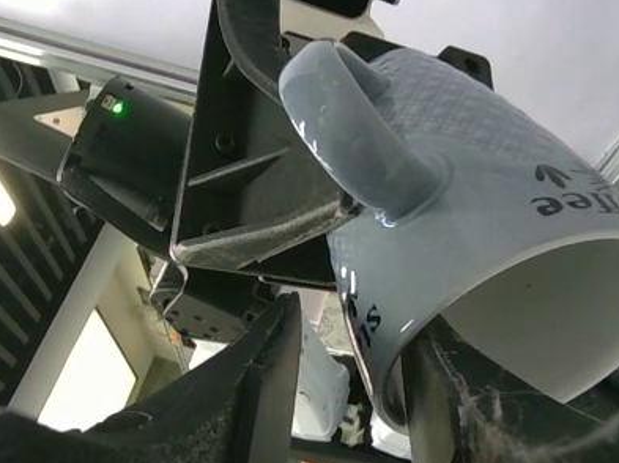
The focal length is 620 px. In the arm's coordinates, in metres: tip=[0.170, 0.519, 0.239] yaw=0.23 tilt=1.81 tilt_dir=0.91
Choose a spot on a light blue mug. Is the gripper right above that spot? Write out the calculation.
Light blue mug: at (490, 230)
Going straight down, the gripper lands at: (545, 363)
Error right in the image ≈ 0.023 m (measured in the arm's xy plane; from this camera angle, the point appears left of the landing spot)
Error up in the image ≈ -0.041 m (measured in the arm's xy plane; from this camera angle, the point appears above the landing spot)
Image right, in the arm's axes = (cos(yaw), sin(yaw)) = (cos(0.23), sin(0.23)) = (0.974, 0.228)
Image up, in the arm's axes = (-sin(yaw), cos(yaw)) = (-0.228, 0.974)
Move = error right × image right + error up × image up = 0.023 × (0.974, 0.228) + (-0.041) × (-0.228, 0.974) = (0.032, -0.035) m
Goal = tip + move = (0.170, 0.519) + (0.032, -0.035) = (0.202, 0.484) m
Length of the move = √(0.032² + (-0.035)²) = 0.047 m
Lined up (within 0.02 m)? 0.047 ≥ 0.02, so no
